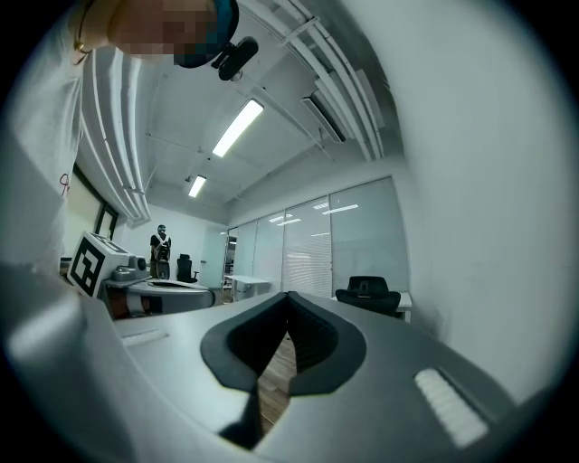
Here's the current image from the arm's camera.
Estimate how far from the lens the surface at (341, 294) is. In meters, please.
1.057
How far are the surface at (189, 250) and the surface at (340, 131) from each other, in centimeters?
502.7
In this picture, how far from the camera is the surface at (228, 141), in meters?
1.751
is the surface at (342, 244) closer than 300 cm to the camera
Yep
